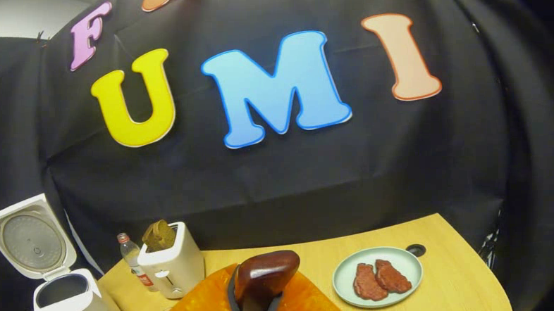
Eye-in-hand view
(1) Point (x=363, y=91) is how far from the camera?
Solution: 55.4 centimeters
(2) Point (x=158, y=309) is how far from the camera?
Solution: 39.8 centimeters
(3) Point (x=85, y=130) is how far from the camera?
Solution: 61.5 centimeters
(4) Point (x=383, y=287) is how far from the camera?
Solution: 36.8 centimeters
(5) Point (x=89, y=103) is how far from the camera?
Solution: 59.9 centimeters
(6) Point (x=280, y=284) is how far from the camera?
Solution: 8.6 centimeters
